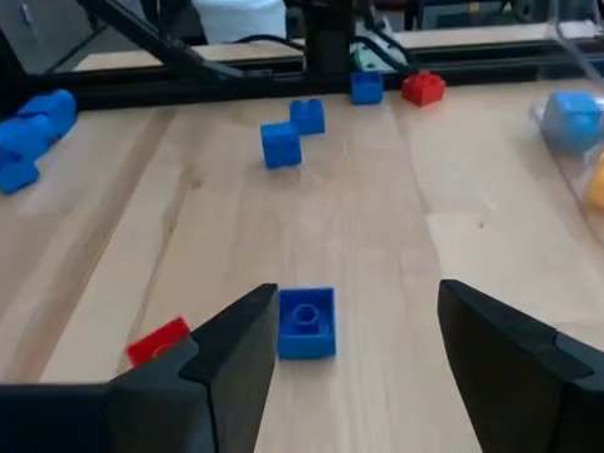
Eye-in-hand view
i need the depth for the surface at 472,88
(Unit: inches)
17.5

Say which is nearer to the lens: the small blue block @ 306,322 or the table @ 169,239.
small blue block

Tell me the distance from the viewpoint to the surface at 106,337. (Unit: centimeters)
24.5

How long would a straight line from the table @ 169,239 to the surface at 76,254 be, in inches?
2.6

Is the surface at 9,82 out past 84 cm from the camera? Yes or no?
No.

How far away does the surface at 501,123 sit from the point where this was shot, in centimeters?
38.4

